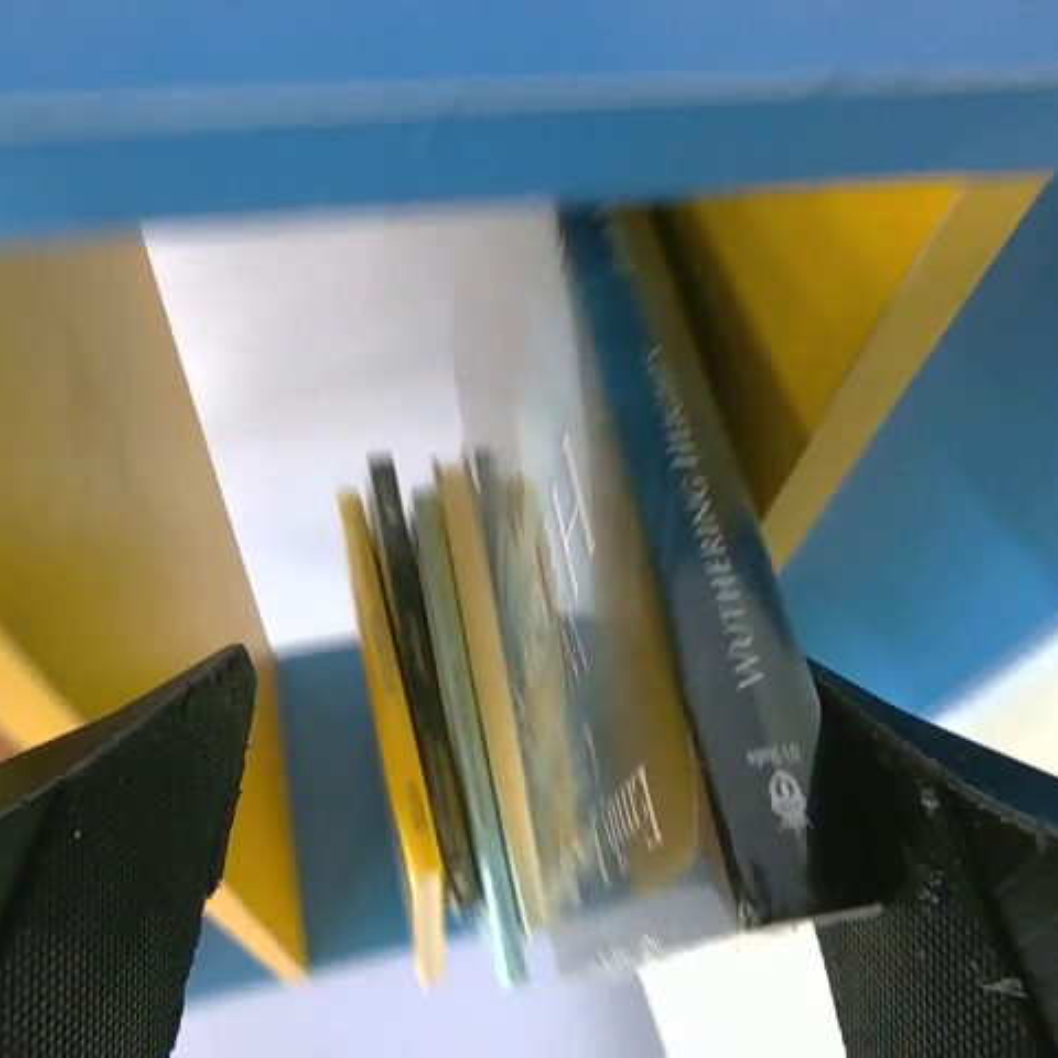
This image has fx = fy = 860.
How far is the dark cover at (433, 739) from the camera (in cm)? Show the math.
True size ~ 22.1 cm
Opposite edges: (377, 458), (468, 912)
Size in pixels = sqrt((468 - 377)**2 + (912 - 458)**2) = 463 px
Depth = focal length * true size / size in pixels = 860 * 22.1 / 463 = 41.0 cm
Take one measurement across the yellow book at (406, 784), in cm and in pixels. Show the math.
True size ~ 25.1 cm
Opposite edges: (356, 494), (440, 976)
Size in pixels = sqrt((440 - 356)**2 + (976 - 494)**2) = 489 px
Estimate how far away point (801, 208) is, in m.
0.126
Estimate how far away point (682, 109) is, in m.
0.086
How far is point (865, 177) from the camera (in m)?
0.096
